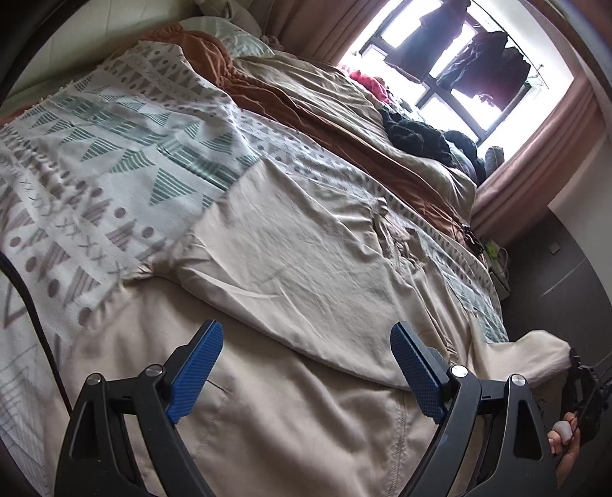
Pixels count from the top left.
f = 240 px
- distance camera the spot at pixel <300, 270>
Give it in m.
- ~0.292 meters.
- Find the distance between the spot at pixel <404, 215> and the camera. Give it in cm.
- ~60.6 centimeters.
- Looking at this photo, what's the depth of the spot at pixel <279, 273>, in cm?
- ~27.2 centimeters.
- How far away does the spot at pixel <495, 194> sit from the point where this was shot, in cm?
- ~111.8 centimeters.
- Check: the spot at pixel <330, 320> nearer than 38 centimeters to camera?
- Yes.
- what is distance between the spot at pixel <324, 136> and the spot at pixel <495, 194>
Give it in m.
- ~1.302 meters.
